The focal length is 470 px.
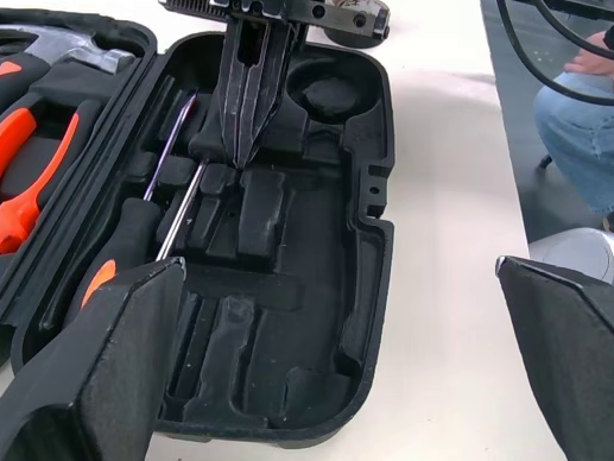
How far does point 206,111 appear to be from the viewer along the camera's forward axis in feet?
0.91

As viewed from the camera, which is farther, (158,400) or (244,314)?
(244,314)

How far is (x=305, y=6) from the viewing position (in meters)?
0.22

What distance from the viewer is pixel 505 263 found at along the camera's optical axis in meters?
0.10

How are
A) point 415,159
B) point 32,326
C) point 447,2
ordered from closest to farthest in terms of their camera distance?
point 32,326 < point 415,159 < point 447,2

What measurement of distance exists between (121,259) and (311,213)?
0.317ft

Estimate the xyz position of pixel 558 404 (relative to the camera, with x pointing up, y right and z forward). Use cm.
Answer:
(-3.0, 4.3, 7.9)

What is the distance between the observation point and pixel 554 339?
8.1 cm

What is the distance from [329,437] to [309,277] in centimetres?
7.2

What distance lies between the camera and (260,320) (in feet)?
0.68

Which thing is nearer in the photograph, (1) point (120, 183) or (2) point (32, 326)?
(2) point (32, 326)

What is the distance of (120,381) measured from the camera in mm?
67

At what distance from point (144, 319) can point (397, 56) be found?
33.7 cm

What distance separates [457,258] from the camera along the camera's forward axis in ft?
0.82

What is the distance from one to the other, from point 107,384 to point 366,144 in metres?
0.22

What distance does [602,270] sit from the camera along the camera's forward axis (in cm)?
37.5

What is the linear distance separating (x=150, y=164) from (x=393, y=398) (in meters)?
0.17

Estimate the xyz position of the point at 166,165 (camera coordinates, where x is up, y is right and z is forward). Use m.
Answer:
(0.033, -0.072, 0.242)

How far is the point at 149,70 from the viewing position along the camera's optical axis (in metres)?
0.29

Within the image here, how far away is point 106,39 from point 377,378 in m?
0.28

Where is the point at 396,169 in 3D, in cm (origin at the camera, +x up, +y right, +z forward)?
(3.7, 5.4, 28.6)

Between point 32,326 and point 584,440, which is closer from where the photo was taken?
point 584,440

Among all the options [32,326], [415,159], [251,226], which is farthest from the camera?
[415,159]
